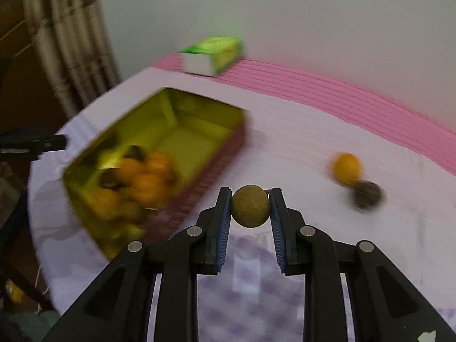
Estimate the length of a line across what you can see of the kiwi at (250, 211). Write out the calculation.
Physical span ≈ 2.5 cm
Opposite edges: (250, 184), (250, 228)
Span in pixels = 228 - 184 = 44 px
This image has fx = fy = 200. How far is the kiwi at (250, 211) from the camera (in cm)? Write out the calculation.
Distance from the camera = focal length · physical span / span in pixels = 200 · 2.5 / 44 = 11.4 cm
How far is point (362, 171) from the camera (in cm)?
23.7
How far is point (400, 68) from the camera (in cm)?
30.5
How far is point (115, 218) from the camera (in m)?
0.190
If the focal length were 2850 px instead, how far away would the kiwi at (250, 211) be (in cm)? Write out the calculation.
Distance from the camera = focal length · physical span / span in pixels = 2850 · 2.5 / 44 = 161.9 cm
